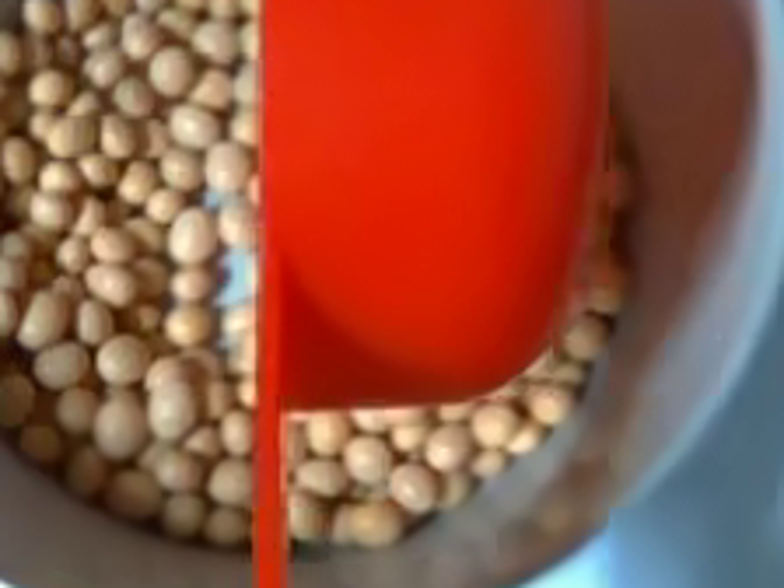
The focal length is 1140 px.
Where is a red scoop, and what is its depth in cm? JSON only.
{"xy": [432, 75], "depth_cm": 8.8}
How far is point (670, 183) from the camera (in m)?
0.149
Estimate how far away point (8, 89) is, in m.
0.166
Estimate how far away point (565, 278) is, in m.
0.099
